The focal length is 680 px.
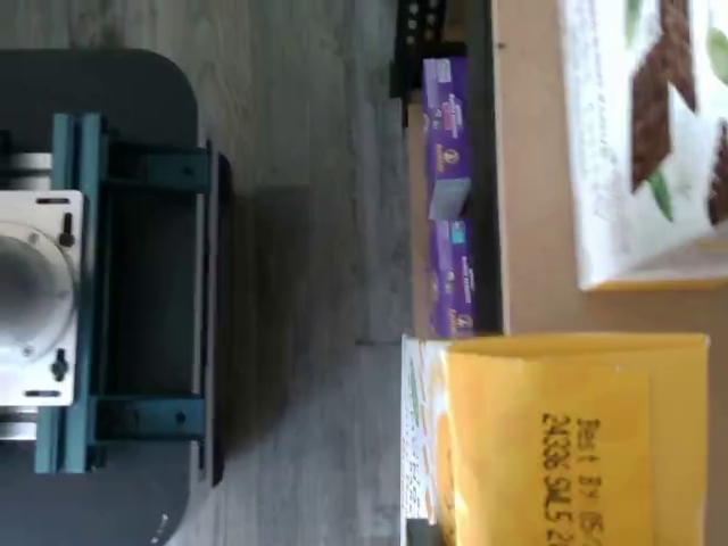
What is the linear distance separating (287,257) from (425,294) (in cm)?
22.6

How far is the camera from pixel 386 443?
3.235ft

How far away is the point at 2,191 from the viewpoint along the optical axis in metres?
0.621

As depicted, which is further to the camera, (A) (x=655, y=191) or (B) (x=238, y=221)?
(B) (x=238, y=221)

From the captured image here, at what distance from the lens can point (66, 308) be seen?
599mm

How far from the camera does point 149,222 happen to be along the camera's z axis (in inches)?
27.26

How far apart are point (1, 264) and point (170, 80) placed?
26.3cm

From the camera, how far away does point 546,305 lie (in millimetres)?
279

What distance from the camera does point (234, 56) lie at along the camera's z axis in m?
1.075

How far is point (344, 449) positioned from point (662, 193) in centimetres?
84.3

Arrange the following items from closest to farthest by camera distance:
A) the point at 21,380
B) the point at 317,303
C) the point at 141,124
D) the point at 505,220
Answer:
the point at 505,220 < the point at 21,380 < the point at 141,124 < the point at 317,303

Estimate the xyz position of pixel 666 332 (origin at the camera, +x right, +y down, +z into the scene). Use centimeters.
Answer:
(11.7, 1.9, 27.7)

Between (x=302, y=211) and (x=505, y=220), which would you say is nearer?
(x=505, y=220)

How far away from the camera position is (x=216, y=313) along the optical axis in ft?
2.567

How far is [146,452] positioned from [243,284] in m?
0.398

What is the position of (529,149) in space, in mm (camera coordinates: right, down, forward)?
(65, -57, 289)

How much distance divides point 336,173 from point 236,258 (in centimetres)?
20.0

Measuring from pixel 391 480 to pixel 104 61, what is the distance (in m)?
0.648

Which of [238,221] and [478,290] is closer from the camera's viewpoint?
[478,290]

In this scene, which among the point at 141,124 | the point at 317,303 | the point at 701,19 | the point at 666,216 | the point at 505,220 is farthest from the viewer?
the point at 317,303

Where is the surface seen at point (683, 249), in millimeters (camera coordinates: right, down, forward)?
(87, -10, 194)

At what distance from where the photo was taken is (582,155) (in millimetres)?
263

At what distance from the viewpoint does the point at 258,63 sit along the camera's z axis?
42.27 inches
